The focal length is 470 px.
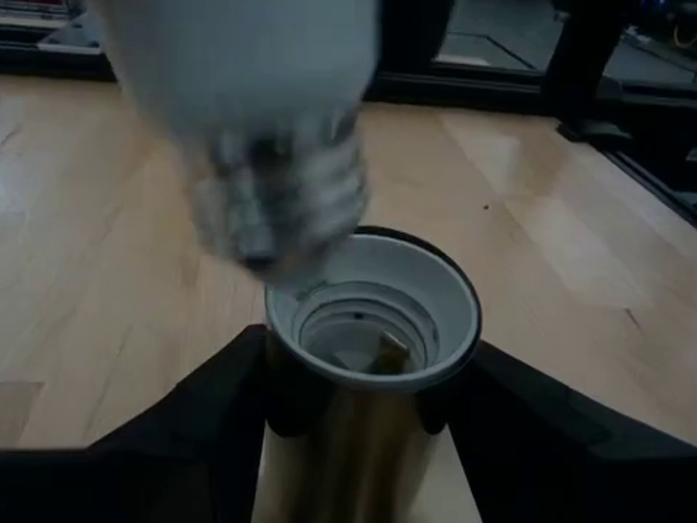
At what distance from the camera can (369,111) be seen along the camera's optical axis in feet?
1.224

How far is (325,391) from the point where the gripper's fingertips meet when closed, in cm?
3.0

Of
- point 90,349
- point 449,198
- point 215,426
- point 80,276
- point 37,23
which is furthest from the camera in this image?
point 37,23

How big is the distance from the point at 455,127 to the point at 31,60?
1.067ft

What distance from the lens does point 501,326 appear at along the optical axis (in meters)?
0.203

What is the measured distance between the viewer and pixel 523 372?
0.272 ft

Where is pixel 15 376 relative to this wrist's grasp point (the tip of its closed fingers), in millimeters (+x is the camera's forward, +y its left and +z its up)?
(33, 109, -17)

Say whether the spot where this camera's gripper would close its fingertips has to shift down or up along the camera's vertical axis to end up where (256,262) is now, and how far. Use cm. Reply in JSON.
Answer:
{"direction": "up", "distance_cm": 2.0}

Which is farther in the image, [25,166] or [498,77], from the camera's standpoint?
[498,77]

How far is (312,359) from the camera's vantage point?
80 mm

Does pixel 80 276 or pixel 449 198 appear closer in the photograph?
pixel 80 276

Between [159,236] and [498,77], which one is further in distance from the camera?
[498,77]

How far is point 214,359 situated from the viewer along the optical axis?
0.084m

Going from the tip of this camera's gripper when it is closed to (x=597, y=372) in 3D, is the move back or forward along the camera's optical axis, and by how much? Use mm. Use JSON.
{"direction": "forward", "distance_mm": 81}

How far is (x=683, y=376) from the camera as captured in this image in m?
0.197

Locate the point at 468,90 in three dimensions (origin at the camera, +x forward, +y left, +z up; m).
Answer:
(0.410, -0.101, 0.145)

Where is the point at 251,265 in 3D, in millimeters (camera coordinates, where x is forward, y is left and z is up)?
(70, 15, -1)

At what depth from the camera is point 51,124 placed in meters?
0.277

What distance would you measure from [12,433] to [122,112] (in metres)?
0.236

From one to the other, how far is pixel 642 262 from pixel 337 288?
8.70 inches

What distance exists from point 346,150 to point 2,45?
1.303ft

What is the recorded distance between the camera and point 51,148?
0.834ft

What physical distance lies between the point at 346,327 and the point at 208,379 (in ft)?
0.135

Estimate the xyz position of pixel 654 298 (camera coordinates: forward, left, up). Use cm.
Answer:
(23.6, -14.6, -1.8)

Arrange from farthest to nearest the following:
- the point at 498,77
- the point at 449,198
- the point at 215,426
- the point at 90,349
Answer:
the point at 498,77 → the point at 449,198 → the point at 90,349 → the point at 215,426

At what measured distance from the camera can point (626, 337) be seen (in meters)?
0.210
